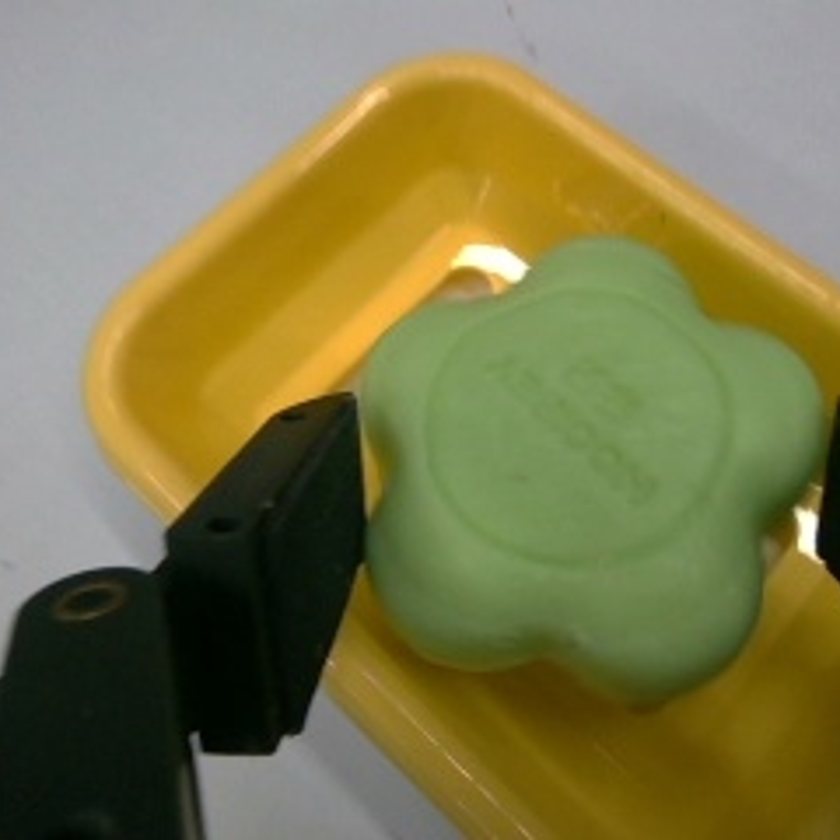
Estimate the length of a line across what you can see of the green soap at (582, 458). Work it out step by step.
Actual size ≈ 5.4 cm
Edge pixels: (544, 660), (624, 241)
Apparent size = sqrt((624 - 544)^2 + (660 - 241)^2) = 427 px
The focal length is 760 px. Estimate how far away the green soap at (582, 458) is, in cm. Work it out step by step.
Depth = focal length * actual size / apparent size = 760 * 5.4 / 427 = 9.6 cm
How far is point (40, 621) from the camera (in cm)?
6.2
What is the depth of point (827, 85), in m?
0.174
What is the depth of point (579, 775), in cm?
11.9
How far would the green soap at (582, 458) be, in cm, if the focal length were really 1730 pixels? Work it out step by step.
Depth = focal length * actual size / apparent size = 1730 * 5.4 / 427 = 21.9 cm
